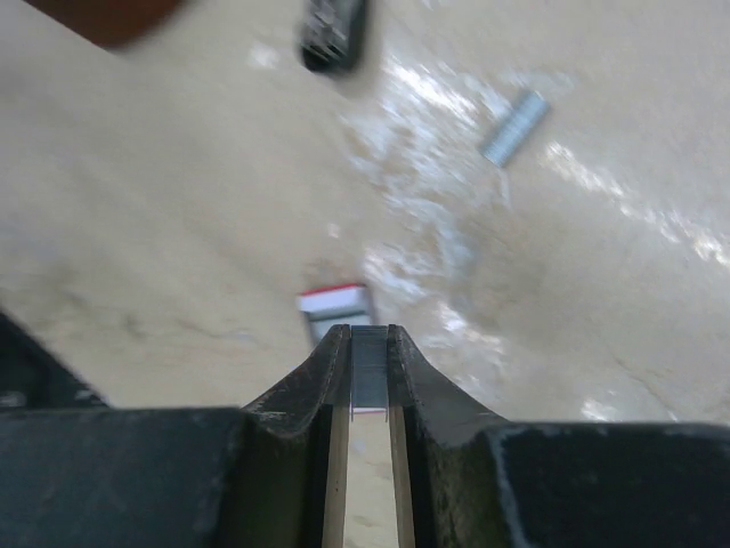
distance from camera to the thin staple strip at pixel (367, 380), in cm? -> approximately 14.8 centimetres
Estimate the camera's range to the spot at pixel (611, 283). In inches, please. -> approximately 8.2 inches
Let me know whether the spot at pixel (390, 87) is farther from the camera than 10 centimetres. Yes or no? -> yes
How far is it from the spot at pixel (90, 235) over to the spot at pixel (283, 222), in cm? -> approximately 16.3 centimetres
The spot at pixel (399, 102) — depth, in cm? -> approximately 23.2 centimetres
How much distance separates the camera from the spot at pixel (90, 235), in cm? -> approximately 32.3 centimetres
